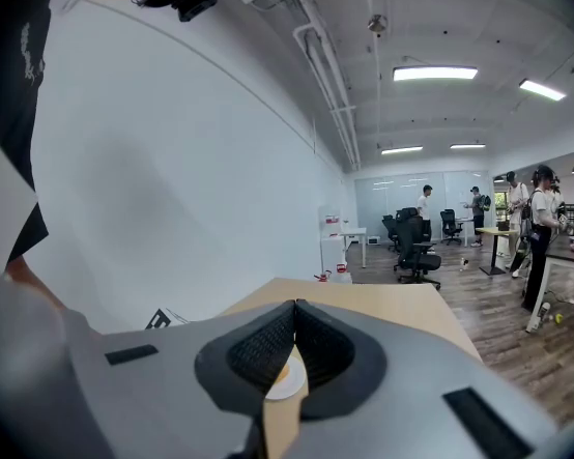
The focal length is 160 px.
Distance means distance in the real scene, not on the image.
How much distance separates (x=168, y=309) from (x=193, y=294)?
116 millimetres

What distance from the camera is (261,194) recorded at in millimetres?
1001

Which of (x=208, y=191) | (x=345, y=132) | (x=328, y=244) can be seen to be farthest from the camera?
(x=345, y=132)

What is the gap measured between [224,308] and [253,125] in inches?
42.80

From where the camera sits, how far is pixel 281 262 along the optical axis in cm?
118.4

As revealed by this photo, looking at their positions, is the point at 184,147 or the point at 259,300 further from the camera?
the point at 259,300

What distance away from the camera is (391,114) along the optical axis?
2.71 meters

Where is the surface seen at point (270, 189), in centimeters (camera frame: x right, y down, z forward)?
(-11.7, -28.7, 109.0)

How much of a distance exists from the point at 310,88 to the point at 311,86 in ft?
0.14

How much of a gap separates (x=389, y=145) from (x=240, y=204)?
466.8cm

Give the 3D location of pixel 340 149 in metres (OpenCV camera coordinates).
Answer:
(1.489, -2.257, 3.936)

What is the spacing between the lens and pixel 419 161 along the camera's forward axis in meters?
3.22

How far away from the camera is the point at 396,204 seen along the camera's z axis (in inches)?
147.68

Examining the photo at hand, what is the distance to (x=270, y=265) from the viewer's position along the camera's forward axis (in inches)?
42.01

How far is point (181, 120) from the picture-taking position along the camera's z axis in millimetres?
505

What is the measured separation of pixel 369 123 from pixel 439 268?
3.74 meters

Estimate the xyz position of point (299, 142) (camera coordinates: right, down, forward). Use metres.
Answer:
(0.133, -0.962, 1.575)

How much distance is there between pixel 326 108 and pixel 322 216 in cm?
221.3

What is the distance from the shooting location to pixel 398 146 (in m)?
3.42

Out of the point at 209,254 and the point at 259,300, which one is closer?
the point at 209,254

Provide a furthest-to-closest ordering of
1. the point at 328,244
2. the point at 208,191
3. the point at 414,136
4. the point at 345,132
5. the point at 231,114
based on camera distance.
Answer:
the point at 414,136
the point at 345,132
the point at 328,244
the point at 231,114
the point at 208,191

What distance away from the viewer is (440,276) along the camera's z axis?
1.73 metres

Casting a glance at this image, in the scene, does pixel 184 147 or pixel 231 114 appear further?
pixel 231 114
